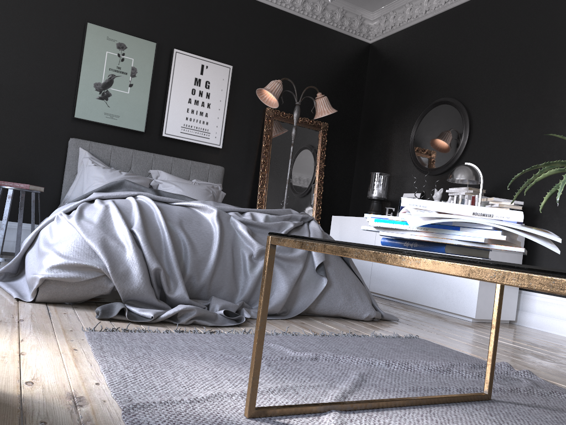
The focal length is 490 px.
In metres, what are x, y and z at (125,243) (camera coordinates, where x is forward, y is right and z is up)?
(2.89, -0.93, -0.13)

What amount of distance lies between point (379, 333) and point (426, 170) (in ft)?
10.4

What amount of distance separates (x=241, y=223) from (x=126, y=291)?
0.96 m

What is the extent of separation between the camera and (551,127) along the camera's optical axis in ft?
15.1

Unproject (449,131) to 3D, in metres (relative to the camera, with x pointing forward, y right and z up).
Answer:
(5.66, 1.92, 1.04)

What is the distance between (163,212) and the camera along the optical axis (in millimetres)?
3240

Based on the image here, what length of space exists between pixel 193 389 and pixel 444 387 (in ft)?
3.49

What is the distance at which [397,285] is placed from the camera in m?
5.20

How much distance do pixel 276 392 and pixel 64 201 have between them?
4.07 meters

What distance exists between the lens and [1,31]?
5016 mm

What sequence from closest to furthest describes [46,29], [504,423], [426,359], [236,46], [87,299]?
[504,423] < [426,359] < [87,299] < [46,29] < [236,46]

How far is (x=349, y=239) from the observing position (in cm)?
604

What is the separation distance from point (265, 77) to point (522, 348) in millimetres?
4577

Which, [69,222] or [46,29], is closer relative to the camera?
[69,222]

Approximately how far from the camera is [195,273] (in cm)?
309

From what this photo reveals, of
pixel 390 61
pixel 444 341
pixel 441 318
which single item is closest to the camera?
pixel 444 341

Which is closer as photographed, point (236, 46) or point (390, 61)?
point (236, 46)

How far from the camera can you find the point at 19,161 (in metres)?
5.14

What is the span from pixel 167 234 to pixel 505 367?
2058mm

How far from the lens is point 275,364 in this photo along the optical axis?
2095 mm

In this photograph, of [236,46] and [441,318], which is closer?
[441,318]

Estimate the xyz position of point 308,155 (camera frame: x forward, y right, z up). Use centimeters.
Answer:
(675, 35, 92)

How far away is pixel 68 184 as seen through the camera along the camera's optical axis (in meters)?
5.23
